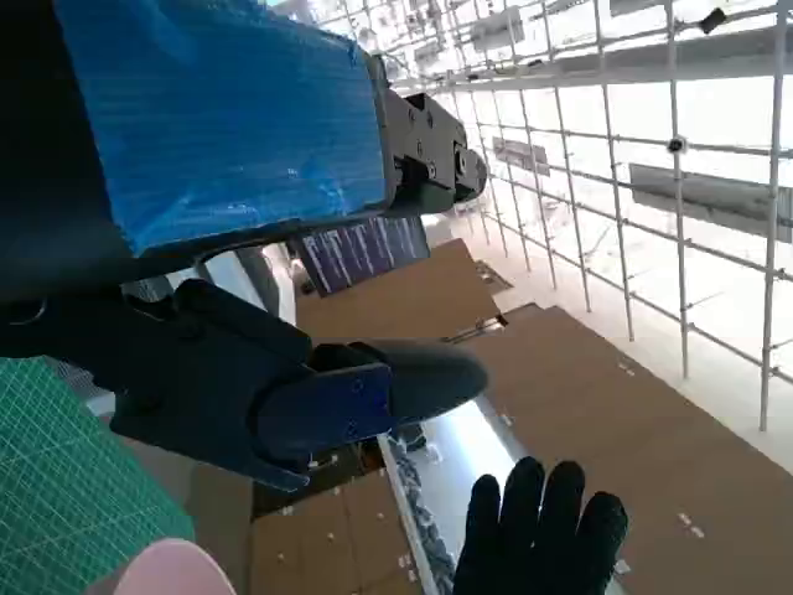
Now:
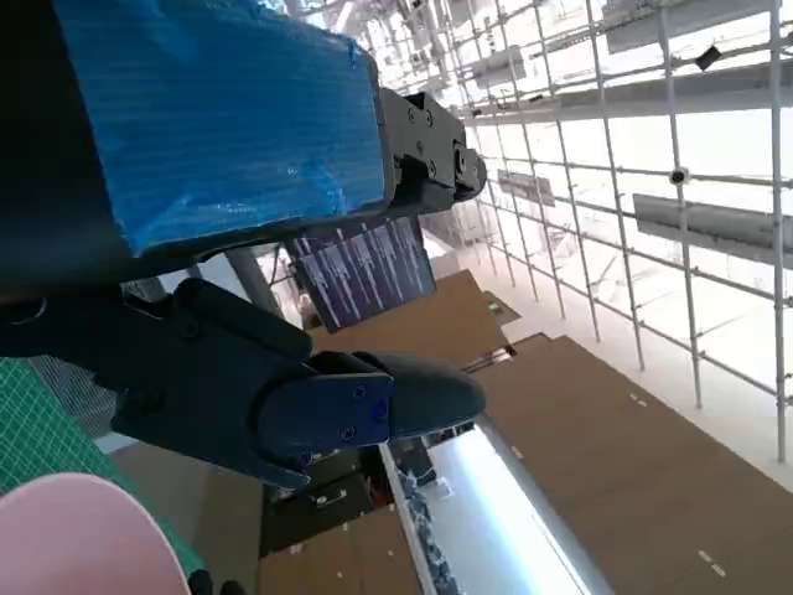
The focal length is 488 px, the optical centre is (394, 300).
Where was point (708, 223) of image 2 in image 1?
[703, 194]
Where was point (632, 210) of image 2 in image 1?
[628, 179]
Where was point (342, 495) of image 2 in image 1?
[333, 460]
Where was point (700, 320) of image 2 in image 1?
[691, 292]
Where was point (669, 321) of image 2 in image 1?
[660, 293]
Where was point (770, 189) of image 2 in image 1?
[767, 159]
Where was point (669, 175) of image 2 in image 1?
[667, 144]
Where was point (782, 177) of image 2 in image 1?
[781, 147]
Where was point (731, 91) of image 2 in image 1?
[734, 56]
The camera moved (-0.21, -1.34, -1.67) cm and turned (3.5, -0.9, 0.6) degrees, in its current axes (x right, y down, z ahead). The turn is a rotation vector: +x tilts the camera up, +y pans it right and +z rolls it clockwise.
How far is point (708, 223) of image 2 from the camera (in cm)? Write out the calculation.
Same point in image 1: (703, 194)
Lens distortion: small
With the camera's turn undone = (703, 194) rotated by (-3.5, 0.9, -0.6) degrees = (709, 221)
Parallax in y = 221 - 223 = -2 px, too small to triangulate
Estimated depth ≈ 319.7 cm
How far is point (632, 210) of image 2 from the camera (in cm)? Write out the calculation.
Same point in image 1: (628, 179)
Lens distortion: small
With the camera's turn undone = (628, 179) rotated by (-3.5, 0.9, -0.6) degrees = (633, 207)
Parallax in y = 207 - 210 = -3 px, too small to triangulate
Estimated depth ≈ 382.9 cm
